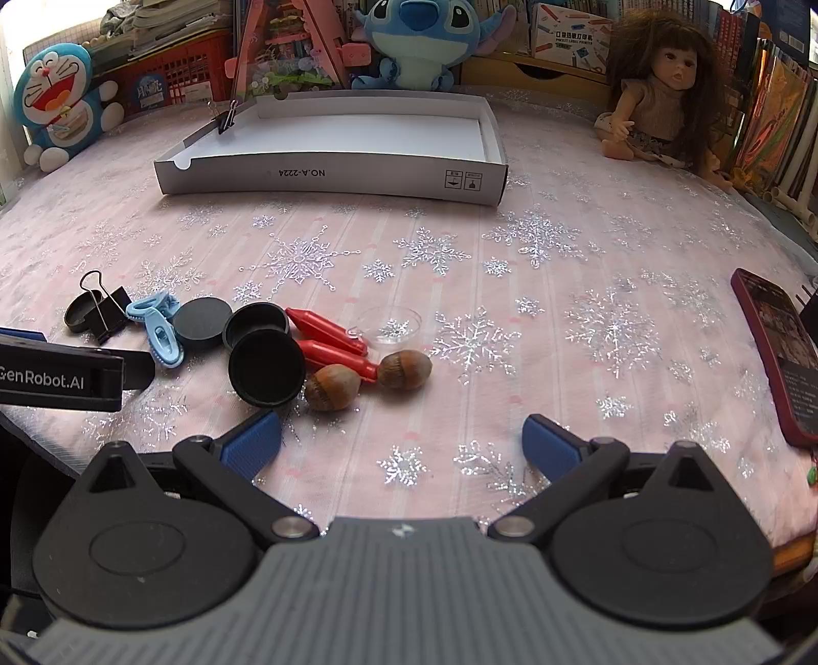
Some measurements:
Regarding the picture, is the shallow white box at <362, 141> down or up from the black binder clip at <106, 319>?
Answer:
up
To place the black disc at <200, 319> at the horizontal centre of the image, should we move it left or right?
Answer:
right
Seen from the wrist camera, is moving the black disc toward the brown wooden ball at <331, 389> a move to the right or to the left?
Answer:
right
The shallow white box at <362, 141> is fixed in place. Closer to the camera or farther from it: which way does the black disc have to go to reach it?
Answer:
farther
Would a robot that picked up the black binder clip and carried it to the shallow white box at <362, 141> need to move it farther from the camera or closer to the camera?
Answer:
farther
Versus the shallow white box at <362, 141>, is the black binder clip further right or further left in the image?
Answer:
left
